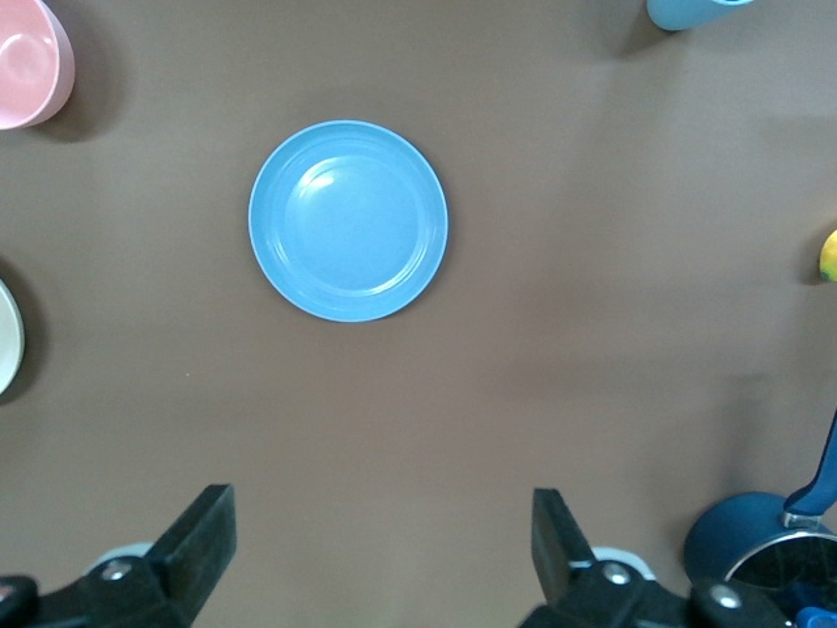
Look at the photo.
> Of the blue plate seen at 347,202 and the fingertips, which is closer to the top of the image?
the blue plate seen at 347,202
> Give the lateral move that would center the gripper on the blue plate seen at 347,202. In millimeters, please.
left 61
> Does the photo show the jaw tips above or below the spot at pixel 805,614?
above
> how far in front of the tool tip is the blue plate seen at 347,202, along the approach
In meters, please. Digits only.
0.369
